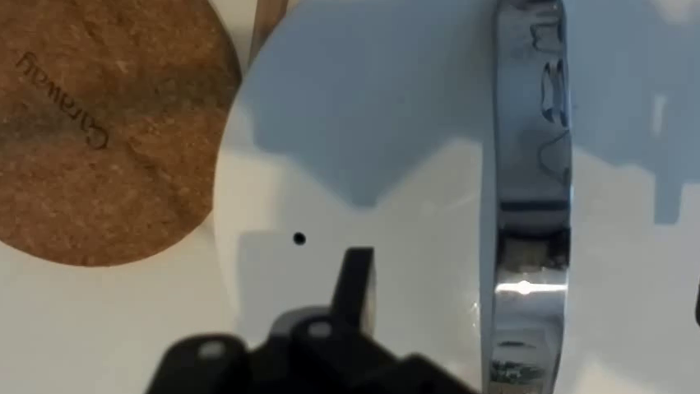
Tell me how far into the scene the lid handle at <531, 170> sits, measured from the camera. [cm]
~16.1 centimetres
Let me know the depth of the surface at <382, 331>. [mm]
~210 millimetres
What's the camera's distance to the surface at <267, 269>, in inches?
~8.2 inches
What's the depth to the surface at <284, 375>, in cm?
~11.3 centimetres
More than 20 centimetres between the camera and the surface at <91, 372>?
yes
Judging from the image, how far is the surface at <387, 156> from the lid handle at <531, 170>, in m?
~0.048 metres
